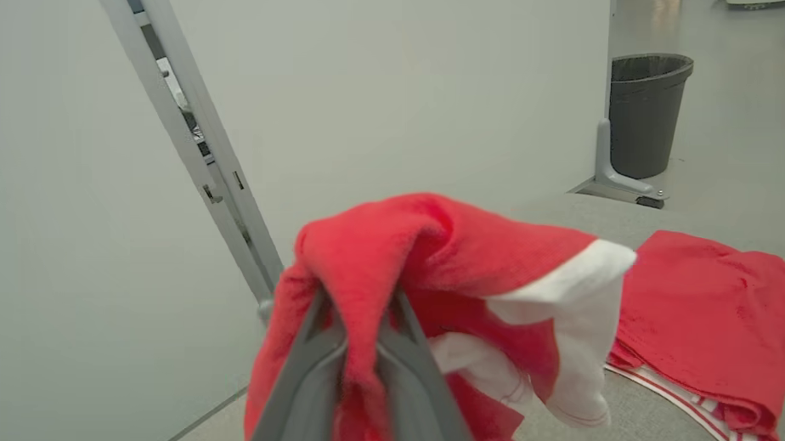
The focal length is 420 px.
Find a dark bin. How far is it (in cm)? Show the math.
Location: (640, 121)
Edges: (609, 113), (677, 117)
Size in pixels = √((677 - 609)² + (117 - 113)²) = 68 px
Actual size ≈ 18.8 cm
Distance = focal length × actual size / size in pixels = 420 × 18.8 / 68 = 116.1 cm
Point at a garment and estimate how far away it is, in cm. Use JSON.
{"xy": [715, 298], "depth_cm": 37.8}
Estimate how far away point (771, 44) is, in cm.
175.3
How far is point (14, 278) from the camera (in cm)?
59.2
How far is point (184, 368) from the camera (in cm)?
78.9
